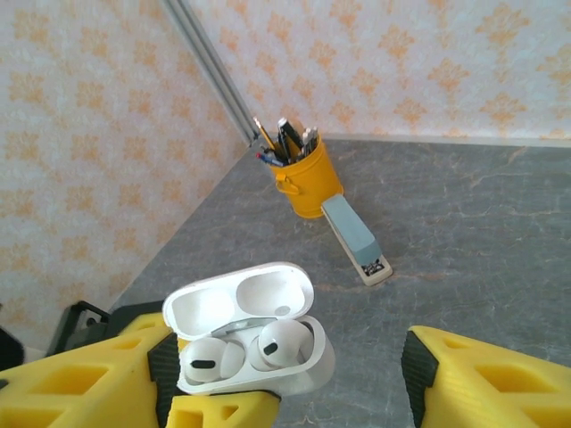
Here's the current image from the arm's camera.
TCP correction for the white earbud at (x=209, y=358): 2.9 centimeters to the left, then 2.8 centimeters down.
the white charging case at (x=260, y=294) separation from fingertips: 4.3 centimeters.
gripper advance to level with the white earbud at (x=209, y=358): 1.9 centimeters.
